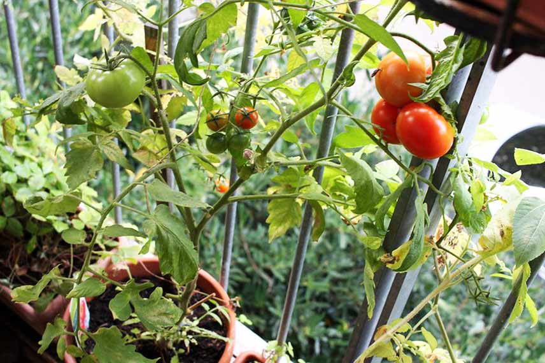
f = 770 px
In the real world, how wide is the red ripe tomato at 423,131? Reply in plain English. To fit around the red ripe tomato at 423,131, the fingers should spread 64 millimeters.
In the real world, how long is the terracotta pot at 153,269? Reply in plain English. The longest side of the terracotta pot at 153,269 is approximately 267 millimeters.
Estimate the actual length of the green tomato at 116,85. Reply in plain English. Judging from the image, the green tomato at 116,85 is about 64 millimeters long.
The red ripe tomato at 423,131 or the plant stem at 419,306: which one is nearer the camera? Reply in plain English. Of the red ripe tomato at 423,131 and the plant stem at 419,306, the one in front from the camera's view is the red ripe tomato.
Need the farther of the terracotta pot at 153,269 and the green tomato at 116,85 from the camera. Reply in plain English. Depth comparison of the terracotta pot at 153,269 and the green tomato at 116,85: the farther is the terracotta pot.
